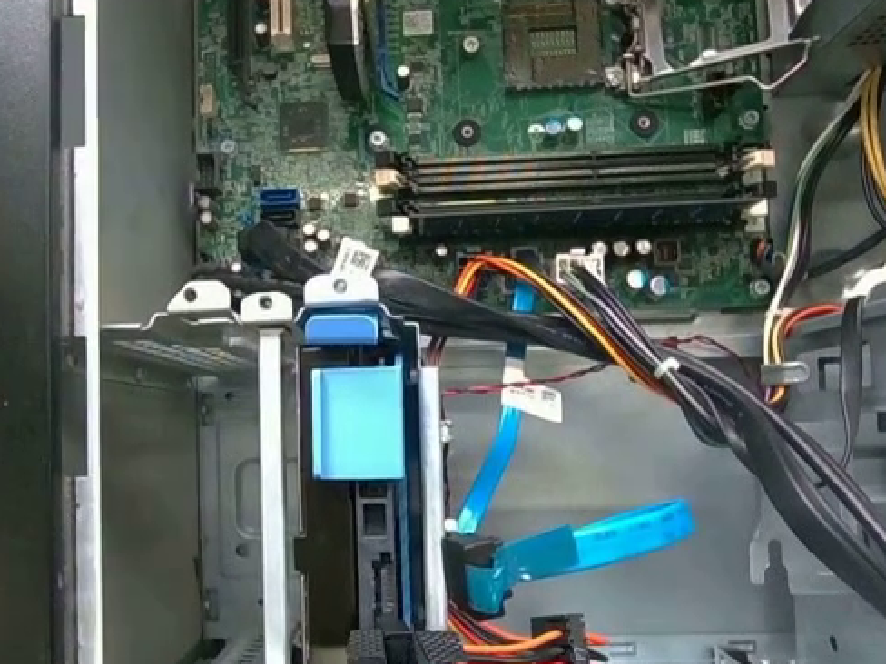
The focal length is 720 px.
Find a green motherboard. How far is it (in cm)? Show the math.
Location: (496, 39)
Opposite edges: (198, 128), (767, 128)
Size in pixels = 767 - 198 = 569 px
Physical size ~ 24.4 cm
Distance = focal length * physical size / size in pixels = 720 * 24.4 / 569 = 30.9 cm
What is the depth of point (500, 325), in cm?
25.0
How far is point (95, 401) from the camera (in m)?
0.164
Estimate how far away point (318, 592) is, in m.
0.172
